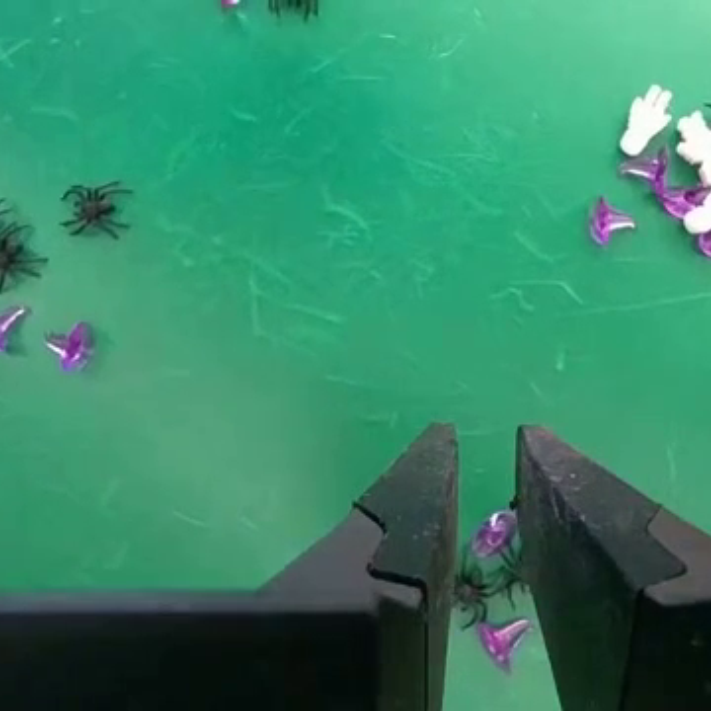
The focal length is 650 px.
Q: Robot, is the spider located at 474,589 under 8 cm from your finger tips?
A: No
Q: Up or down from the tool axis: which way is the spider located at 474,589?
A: Down
